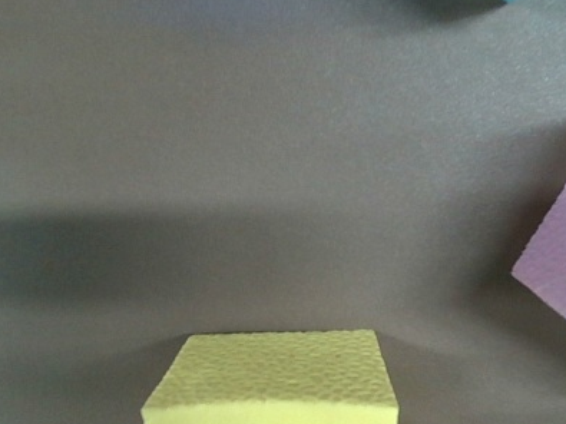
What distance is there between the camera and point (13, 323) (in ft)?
0.64

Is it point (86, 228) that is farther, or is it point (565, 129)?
point (86, 228)

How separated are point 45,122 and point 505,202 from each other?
14.8 cm

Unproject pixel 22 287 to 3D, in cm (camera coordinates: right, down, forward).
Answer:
(-8.9, 2.6, 19.3)

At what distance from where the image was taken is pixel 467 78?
0.17 meters

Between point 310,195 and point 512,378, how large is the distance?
0.09 meters

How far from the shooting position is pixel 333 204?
17.5cm

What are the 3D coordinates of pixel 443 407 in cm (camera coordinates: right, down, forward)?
(5.3, 6.5, 17.6)

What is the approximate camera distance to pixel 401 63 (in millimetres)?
168

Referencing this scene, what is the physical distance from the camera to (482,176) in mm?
168

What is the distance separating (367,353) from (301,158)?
0.06 meters

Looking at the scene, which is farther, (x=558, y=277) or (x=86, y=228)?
(x=86, y=228)

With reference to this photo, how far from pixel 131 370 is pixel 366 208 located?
0.10 meters

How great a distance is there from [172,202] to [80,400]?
79 mm

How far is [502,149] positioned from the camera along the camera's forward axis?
0.546 feet

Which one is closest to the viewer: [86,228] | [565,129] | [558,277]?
[558,277]

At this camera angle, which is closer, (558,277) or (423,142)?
(558,277)

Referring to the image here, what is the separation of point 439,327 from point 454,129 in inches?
2.45

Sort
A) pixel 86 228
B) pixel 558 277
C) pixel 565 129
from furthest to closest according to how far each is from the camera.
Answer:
pixel 86 228 → pixel 565 129 → pixel 558 277

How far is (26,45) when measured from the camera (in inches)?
7.25

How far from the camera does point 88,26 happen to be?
18.1cm

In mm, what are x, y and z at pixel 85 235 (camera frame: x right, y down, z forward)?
(-65, 8, 188)

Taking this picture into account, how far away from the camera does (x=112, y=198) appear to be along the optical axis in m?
0.18
